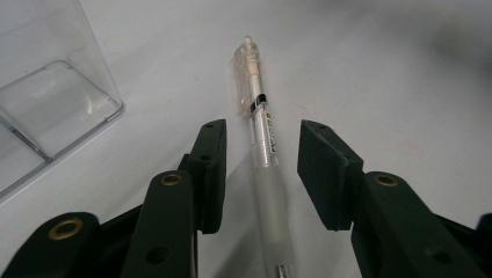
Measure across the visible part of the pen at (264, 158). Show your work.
Actual span ≈ 1.0 cm
Endpoints: (253, 160), (276, 156)
Apparent span = √((276 − 253)² + (160 − 156)²) = 23 px
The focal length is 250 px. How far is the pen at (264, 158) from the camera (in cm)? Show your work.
Distance = focal length × actual span ÷ apparent span = 250 × 1.0 ÷ 23 = 10.9 cm
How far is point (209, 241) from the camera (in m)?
0.10
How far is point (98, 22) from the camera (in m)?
0.17
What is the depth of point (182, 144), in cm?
12.5
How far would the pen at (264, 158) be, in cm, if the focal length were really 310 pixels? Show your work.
Distance = focal length × actual span ÷ apparent span = 310 × 1.0 ÷ 23 = 13.5 cm
